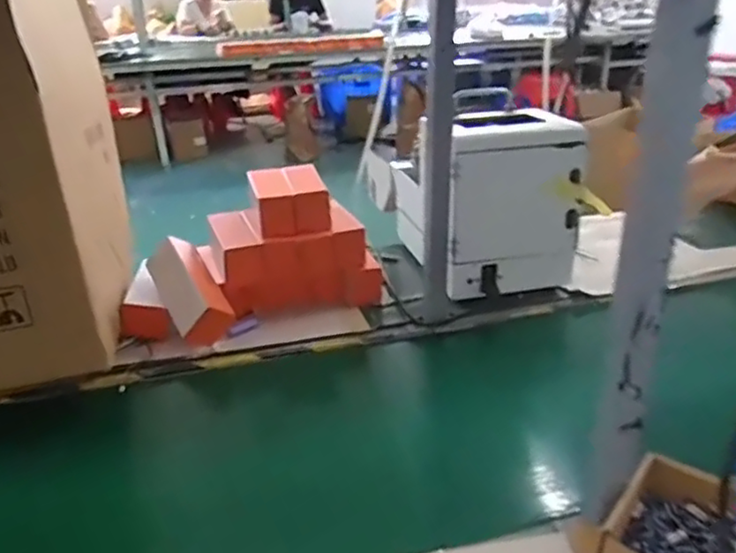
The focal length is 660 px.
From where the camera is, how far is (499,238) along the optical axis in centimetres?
103.9

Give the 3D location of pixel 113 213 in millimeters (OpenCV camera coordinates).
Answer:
(-403, -100, 1037)

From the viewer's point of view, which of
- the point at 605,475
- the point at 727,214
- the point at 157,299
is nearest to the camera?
the point at 605,475

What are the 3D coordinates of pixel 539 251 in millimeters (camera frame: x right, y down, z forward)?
(275, -40, 1048)

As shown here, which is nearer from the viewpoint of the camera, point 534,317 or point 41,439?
point 41,439

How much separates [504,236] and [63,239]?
0.63m

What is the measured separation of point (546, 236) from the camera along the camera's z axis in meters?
1.04

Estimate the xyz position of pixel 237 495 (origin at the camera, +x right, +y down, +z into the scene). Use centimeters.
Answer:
(-17.6, 29.5, 88.4)

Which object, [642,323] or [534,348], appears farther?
[534,348]

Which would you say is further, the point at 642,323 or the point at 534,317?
the point at 534,317

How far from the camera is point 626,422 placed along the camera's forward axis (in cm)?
58.1

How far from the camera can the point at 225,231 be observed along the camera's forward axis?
1062 millimetres

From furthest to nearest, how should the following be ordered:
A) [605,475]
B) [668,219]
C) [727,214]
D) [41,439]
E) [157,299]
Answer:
[727,214] → [157,299] → [41,439] → [605,475] → [668,219]

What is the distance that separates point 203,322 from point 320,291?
20.9 centimetres

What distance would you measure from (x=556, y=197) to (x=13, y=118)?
74.7cm

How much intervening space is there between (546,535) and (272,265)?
57.8 centimetres

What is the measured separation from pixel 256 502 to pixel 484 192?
56.1cm

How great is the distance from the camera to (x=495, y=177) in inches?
39.75

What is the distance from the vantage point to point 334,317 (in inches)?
41.03

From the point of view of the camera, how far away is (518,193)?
3.354ft

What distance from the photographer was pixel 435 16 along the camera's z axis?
827 mm

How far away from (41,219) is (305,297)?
1.388 feet

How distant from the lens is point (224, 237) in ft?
3.43
